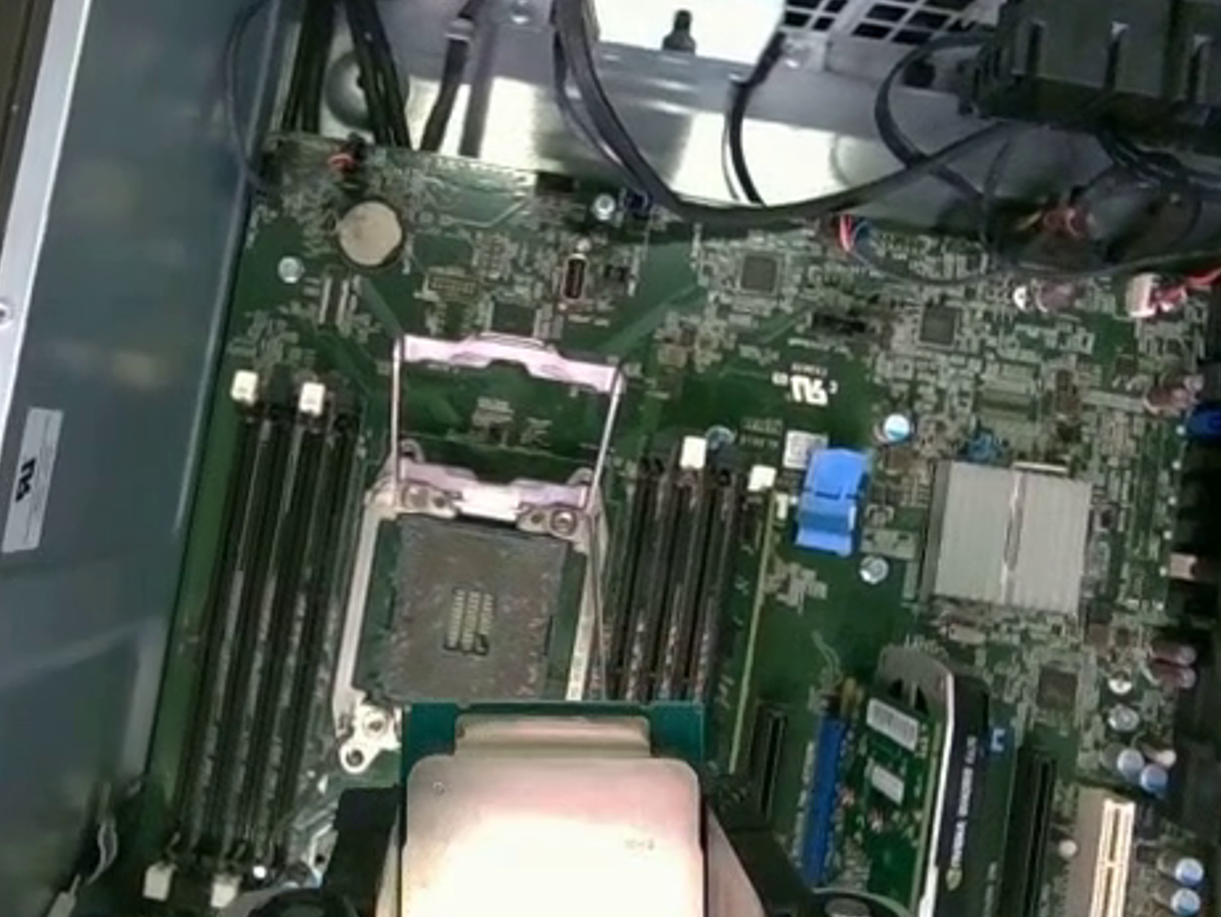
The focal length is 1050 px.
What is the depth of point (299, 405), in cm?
31.6
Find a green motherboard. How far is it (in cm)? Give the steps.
Position in the image: (524, 416)
Opposite edges: (193, 518), (1166, 572)
Apparent size = sqrt((1166 - 193)^2 + (572 - 518)^2) = 974 px
Actual size: about 30.2 cm
Distance = focal length * actual size / apparent size = 1050 * 30.2 / 974 = 32.6 cm
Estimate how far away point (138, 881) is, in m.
0.311
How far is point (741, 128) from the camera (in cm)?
33.8
